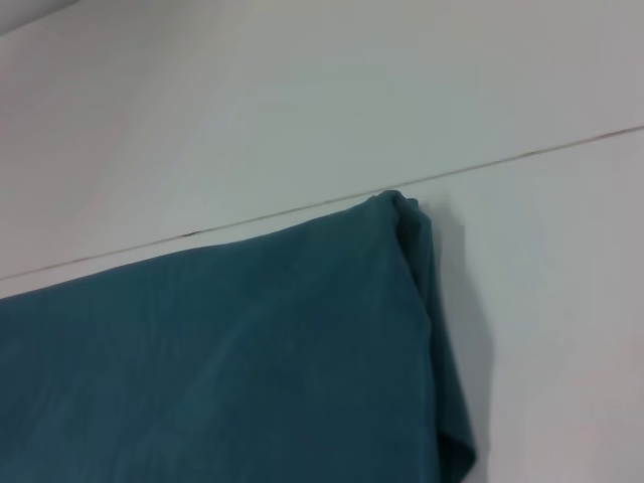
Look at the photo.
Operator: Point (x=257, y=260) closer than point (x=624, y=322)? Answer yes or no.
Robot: No
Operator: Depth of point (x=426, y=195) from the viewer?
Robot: 38.8 cm
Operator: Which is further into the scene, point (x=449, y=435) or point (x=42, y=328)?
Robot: Point (x=42, y=328)
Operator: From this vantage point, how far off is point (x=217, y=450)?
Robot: 32.1 cm
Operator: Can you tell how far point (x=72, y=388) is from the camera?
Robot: 40.4 cm
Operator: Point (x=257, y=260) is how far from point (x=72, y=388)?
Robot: 14.6 cm
